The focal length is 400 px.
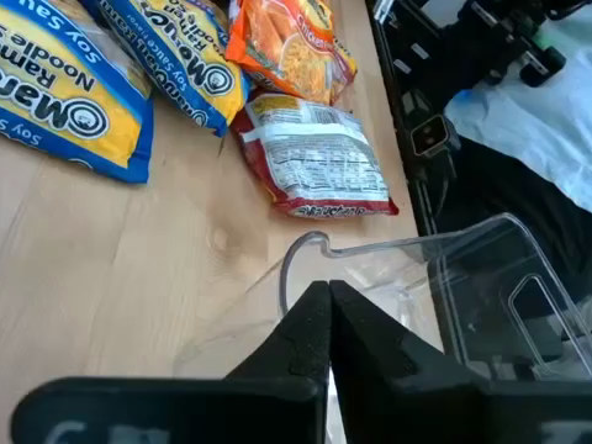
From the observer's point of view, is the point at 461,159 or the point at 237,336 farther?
the point at 461,159

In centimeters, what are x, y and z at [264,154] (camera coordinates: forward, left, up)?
(30.5, 2.4, 5.1)

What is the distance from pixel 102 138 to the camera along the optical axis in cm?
22.2

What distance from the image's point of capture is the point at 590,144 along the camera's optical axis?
18.44 inches

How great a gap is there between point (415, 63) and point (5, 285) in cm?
87.2

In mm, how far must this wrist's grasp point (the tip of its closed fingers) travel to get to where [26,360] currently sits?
150

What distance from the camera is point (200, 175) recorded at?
28.0 centimetres

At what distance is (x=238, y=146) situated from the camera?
1.047ft

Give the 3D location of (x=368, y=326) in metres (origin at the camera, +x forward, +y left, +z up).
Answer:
(0.077, -0.014, -0.020)

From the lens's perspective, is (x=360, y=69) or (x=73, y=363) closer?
(x=73, y=363)

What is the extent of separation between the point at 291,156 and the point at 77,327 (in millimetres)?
187

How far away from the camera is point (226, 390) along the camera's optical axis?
0.035m

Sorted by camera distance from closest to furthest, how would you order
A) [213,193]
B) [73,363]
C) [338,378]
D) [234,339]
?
[338,378]
[73,363]
[234,339]
[213,193]

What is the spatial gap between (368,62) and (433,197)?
0.236 meters

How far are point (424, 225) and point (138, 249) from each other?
12.61 inches

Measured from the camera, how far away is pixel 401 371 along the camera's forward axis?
0.197 feet

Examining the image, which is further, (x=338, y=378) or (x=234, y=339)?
(x=234, y=339)

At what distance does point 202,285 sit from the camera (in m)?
0.244

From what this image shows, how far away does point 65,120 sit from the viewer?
21.0 cm

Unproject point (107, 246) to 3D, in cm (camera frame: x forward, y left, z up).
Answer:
(21.7, 10.4, -1.3)

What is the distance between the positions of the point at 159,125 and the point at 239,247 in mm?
102

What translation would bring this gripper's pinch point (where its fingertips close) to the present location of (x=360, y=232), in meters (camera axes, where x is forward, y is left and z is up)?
(0.261, -0.051, 0.011)

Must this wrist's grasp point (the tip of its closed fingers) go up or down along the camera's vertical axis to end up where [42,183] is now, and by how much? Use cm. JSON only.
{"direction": "up", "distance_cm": 4.1}

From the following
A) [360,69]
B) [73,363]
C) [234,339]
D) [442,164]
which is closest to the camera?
[73,363]

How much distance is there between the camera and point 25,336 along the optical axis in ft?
0.583

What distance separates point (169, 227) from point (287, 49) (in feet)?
0.553

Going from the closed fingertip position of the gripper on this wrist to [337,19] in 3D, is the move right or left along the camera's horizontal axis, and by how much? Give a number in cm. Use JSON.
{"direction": "right", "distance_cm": 5.1}
